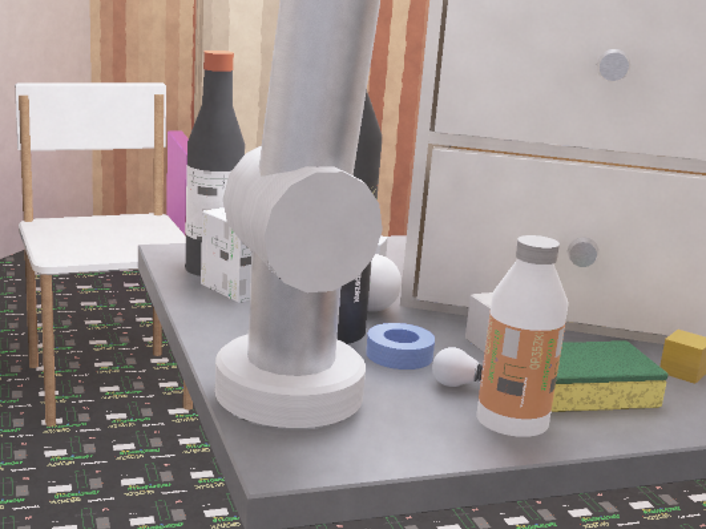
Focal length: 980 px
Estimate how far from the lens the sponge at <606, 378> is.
Approximately 0.79 meters.
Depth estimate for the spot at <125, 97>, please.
Approximately 2.78 meters.
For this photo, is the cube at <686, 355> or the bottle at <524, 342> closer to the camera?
The bottle.
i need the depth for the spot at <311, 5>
Approximately 0.66 meters.
